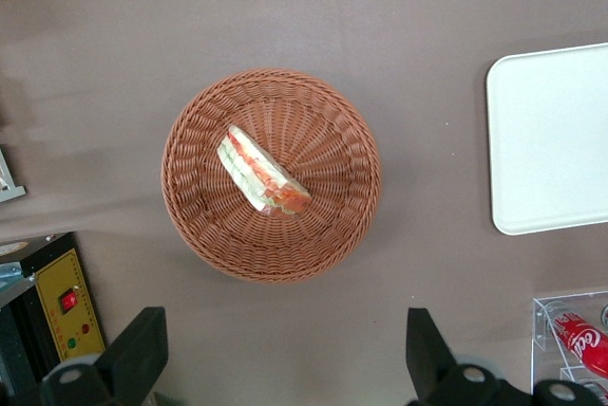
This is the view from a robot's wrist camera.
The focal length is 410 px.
[request] Does the basket surpass 7.1 inches in width? Return a boolean.
[reply] true
[request] how far the basket at column 196, row 203 from the sandwich at column 262, row 174
[reply] 5.8 inches
